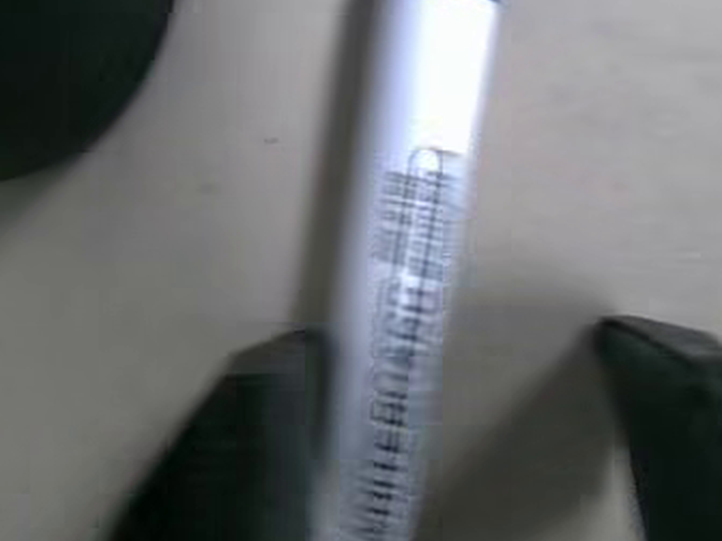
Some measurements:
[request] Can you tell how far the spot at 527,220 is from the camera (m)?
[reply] 0.109 m
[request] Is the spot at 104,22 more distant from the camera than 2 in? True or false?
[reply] true
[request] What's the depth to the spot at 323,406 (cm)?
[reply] 10.8 cm
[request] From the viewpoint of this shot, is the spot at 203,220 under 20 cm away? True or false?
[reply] true
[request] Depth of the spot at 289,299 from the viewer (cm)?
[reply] 11.4 cm
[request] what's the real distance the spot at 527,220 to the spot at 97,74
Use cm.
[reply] 5.7 cm
